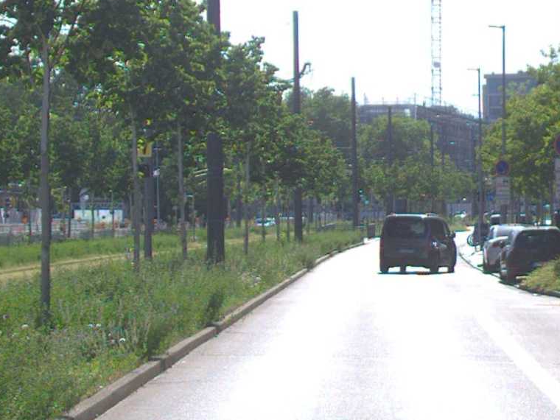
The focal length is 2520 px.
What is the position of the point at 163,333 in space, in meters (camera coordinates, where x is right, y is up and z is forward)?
(-1.20, -1.27, 26.09)

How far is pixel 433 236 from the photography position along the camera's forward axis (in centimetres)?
7672

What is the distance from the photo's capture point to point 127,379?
71.9 feet

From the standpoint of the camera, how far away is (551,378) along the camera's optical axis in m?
25.9

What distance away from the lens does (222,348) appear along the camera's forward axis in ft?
96.5

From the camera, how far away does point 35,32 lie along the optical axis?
86.3ft

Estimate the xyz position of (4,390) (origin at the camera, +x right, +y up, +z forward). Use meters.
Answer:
(-1.68, -1.10, 15.52)

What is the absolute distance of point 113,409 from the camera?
19.2 metres

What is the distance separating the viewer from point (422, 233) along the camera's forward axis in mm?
77065

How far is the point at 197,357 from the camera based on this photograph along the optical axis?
2711 centimetres

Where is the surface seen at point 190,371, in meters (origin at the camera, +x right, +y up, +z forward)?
(-0.89, -1.61, 25.27)

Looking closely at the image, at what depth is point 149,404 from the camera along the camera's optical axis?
69.3ft
